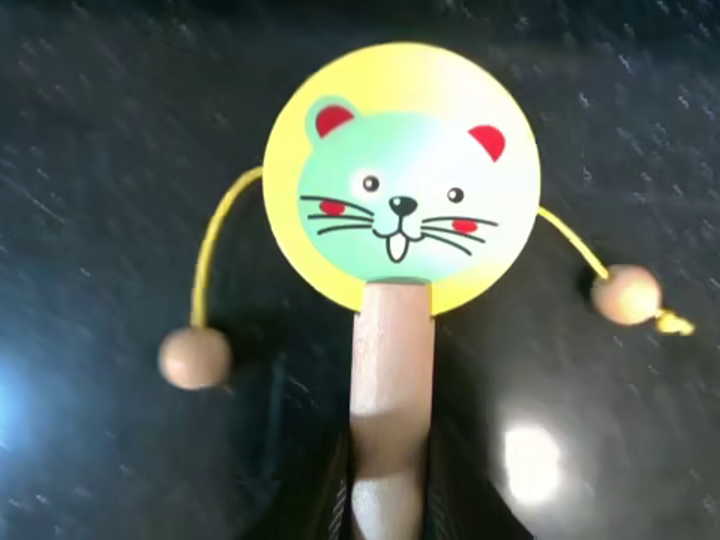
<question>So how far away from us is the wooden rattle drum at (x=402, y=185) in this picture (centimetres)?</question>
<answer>7.7 centimetres</answer>
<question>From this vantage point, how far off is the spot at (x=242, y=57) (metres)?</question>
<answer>0.099 metres</answer>
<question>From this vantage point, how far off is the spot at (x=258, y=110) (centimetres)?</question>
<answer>9.9 centimetres</answer>
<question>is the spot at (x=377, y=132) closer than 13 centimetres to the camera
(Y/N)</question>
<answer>Y</answer>
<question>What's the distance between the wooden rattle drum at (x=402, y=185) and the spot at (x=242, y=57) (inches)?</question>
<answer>1.8 inches</answer>
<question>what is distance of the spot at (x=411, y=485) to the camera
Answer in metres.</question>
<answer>0.078 metres</answer>
